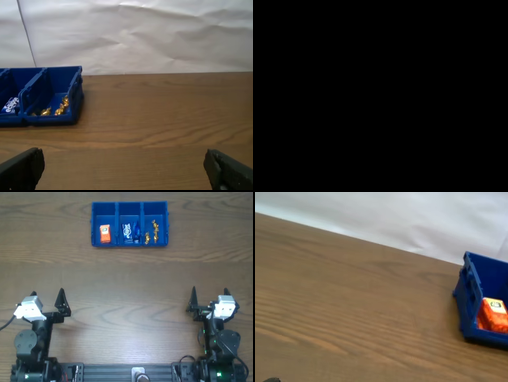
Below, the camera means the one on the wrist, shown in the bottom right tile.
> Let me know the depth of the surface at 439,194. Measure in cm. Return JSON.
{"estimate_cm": 54.2}
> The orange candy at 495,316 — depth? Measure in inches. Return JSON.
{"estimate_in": 14.7}
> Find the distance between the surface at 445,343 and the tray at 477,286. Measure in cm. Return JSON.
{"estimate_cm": 9.4}
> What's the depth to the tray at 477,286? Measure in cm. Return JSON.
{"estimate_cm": 36.7}
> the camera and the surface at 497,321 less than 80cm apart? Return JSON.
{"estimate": true}
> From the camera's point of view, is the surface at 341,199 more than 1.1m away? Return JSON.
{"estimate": false}
